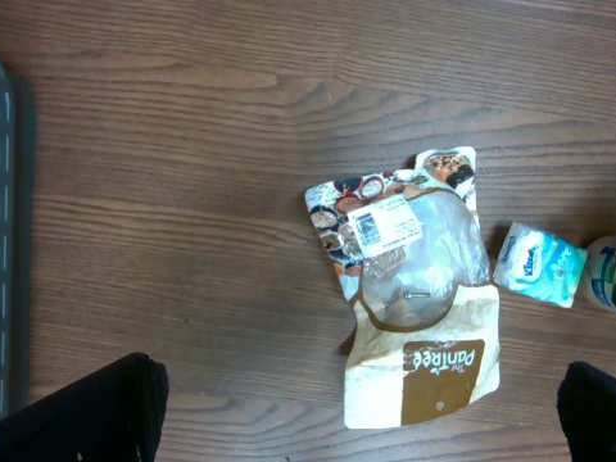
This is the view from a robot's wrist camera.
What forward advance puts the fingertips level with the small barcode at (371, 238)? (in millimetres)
About 210 mm
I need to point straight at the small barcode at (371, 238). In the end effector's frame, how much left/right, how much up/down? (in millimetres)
Right: 9 mm, down: 71 mm
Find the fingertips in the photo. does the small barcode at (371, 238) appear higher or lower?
Higher
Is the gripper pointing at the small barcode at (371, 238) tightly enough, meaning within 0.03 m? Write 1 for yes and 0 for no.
0
